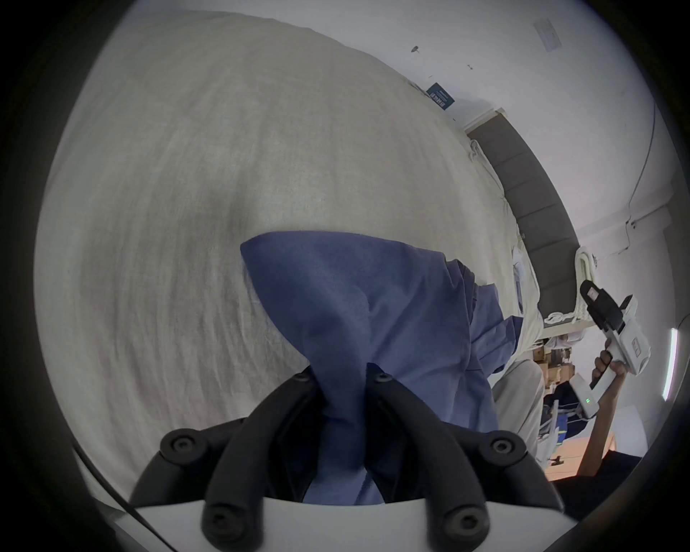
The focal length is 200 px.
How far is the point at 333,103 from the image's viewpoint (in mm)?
204

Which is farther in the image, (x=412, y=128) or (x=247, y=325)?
(x=412, y=128)

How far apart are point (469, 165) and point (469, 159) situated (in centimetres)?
7.6

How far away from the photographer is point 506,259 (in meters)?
0.485

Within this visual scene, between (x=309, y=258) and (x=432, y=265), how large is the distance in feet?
0.376

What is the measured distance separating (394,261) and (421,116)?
53.4cm

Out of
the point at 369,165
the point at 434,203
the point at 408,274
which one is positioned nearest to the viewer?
the point at 408,274

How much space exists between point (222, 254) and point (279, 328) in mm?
54

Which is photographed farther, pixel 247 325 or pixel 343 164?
pixel 343 164

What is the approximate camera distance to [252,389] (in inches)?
3.77

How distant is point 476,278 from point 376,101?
1.210 feet

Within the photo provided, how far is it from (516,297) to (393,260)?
23.23 inches

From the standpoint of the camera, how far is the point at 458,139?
0.620 meters

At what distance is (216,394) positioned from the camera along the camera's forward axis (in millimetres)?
83

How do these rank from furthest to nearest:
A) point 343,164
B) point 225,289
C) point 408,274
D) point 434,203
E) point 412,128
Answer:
point 412,128
point 434,203
point 343,164
point 408,274
point 225,289

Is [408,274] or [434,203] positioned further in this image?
[434,203]

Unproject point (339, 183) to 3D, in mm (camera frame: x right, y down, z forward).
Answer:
(-6, -83, 170)

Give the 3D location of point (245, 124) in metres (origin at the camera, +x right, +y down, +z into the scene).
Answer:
(-0.085, -0.129, 0.127)

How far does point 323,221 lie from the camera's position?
15.0 cm

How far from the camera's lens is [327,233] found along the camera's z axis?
0.438ft

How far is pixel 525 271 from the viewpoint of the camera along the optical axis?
57.1 cm

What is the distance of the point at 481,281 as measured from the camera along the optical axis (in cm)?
31.7

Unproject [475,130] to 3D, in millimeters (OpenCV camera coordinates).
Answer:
(755, -855, 824)
